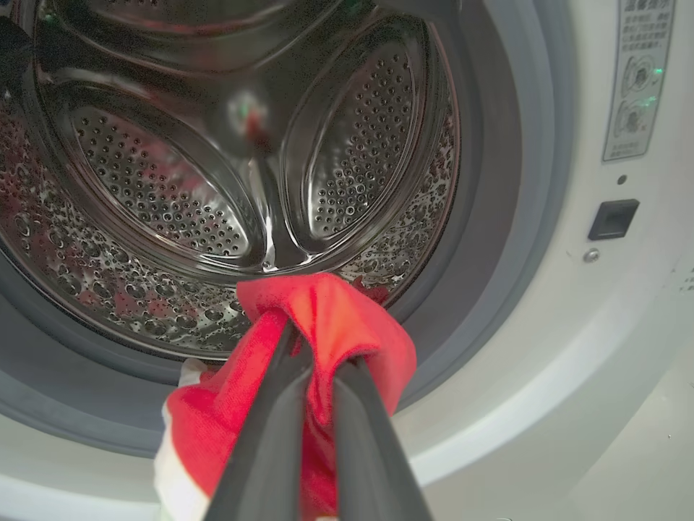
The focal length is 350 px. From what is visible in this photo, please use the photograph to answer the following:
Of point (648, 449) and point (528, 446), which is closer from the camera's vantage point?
point (528, 446)

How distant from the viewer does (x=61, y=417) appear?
0.655 feet

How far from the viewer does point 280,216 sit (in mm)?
555

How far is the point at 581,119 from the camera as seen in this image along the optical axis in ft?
0.514

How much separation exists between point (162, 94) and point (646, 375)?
571mm

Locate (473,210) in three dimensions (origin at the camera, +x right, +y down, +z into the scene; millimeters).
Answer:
(65, -25, 188)

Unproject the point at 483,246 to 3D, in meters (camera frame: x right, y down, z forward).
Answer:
(0.071, -0.007, 0.188)

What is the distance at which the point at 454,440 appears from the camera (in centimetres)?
26.8

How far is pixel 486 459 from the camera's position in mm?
262

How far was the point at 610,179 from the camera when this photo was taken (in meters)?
0.174

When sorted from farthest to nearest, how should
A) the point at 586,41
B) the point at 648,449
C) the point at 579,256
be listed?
the point at 648,449 > the point at 579,256 > the point at 586,41

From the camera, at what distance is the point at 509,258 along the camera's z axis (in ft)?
0.607

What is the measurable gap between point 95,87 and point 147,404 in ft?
1.362

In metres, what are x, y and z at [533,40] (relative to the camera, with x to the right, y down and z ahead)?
(0.068, -0.080, 0.133)

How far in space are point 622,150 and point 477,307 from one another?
0.098 meters

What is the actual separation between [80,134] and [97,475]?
41.7 centimetres

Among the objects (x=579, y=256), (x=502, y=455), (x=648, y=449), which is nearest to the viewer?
(x=579, y=256)

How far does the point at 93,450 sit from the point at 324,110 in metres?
0.436

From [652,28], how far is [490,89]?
0.215ft

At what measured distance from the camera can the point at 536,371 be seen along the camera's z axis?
9.53 inches

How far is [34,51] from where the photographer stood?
36.9cm

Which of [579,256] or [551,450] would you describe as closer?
[579,256]

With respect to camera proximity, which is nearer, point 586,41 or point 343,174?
point 586,41
